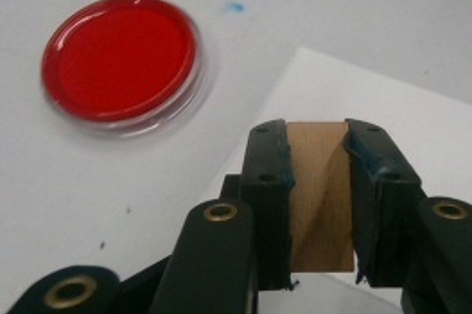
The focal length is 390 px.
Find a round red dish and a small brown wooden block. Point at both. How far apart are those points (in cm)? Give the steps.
Round red dish: pixel (122, 60), depth: about 19.2 cm
Small brown wooden block: pixel (320, 194), depth: about 10.3 cm
Offset in the image plane: about 11.1 cm
Depth offset = 19.2 - 10.3 = 8.9 cm
Total distance = sqrt(offset in the image plane^2 + depth offset^2) = sqrt(11.1^2 + 8.9^2) = 14.2 cm
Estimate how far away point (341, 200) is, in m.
0.103
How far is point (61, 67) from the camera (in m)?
0.191
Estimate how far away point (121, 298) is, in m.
0.063
